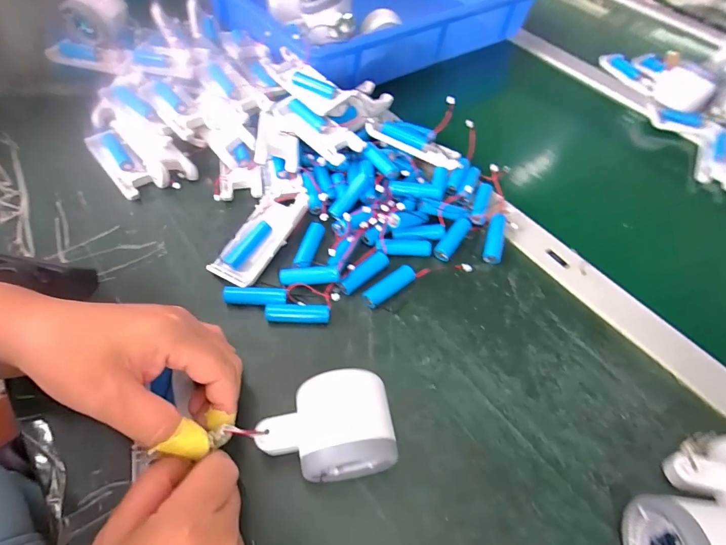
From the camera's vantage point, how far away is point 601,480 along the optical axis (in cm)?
27.1

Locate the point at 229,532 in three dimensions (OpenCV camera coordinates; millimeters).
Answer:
(-67, 130, 194)

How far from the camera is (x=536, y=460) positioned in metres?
0.274

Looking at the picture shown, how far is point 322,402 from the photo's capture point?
0.247 metres

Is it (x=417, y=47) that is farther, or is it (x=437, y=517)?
(x=417, y=47)

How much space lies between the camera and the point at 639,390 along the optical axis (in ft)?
1.019

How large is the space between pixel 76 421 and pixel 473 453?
0.936 ft

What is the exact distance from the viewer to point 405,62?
1.665 ft

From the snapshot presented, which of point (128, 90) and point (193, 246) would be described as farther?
point (128, 90)

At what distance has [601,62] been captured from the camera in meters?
0.601

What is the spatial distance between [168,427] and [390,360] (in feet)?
0.535

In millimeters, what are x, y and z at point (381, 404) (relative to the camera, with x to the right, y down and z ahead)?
(12, 86, 251)

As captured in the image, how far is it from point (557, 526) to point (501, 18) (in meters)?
0.618

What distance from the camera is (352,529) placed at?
24.7 centimetres

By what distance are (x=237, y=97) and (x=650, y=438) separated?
1.585ft

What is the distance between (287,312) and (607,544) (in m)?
0.269

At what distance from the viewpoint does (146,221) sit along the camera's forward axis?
0.365 metres

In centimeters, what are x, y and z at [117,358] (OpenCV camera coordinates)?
(-13.0, 4.6, 20.5)

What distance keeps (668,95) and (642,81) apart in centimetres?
6.5

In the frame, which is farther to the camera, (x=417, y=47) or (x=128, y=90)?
(x=417, y=47)

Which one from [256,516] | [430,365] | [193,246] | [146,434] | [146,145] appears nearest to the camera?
[146,434]

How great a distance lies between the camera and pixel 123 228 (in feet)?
1.174

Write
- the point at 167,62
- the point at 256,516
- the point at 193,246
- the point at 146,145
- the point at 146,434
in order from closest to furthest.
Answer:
the point at 146,434, the point at 256,516, the point at 193,246, the point at 146,145, the point at 167,62
